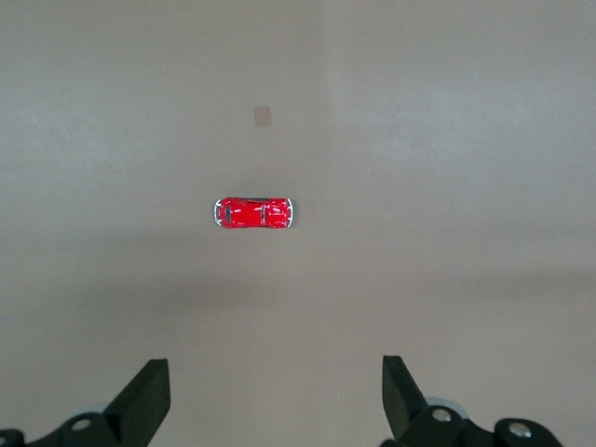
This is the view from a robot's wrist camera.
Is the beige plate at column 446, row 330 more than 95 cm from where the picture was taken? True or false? No beige plate in view, so I can't say.
what depth is the toy at column 253, row 212 at
Measure in centimetres. 53.2 cm
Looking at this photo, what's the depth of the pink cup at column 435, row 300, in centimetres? I don't see the pink cup anywhere in the frame.
How far off is the point at column 340, row 350 from whoever took this picture, in centimetres? 59.5 cm
